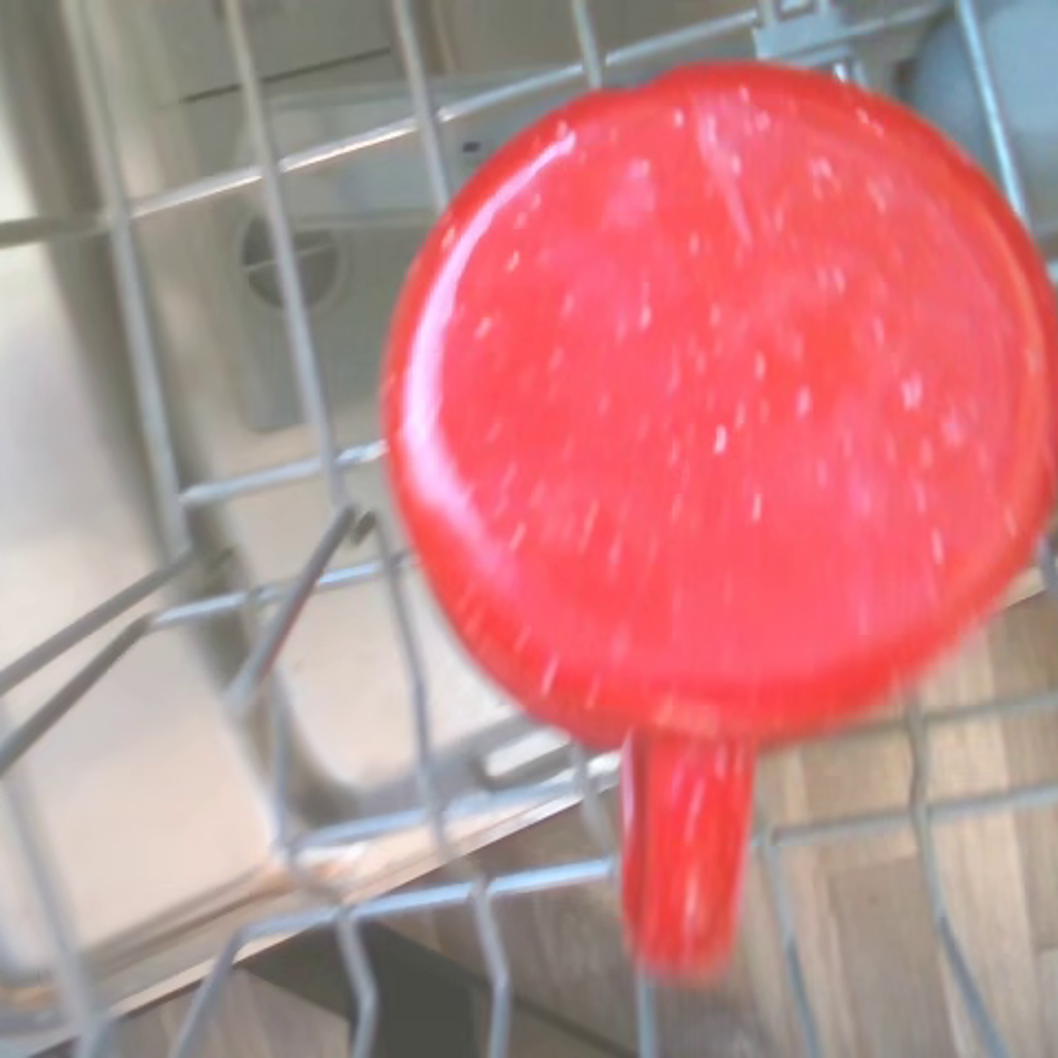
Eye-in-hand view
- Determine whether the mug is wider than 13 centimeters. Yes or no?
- no
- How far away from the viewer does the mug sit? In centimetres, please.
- roughly 16.0 centimeters
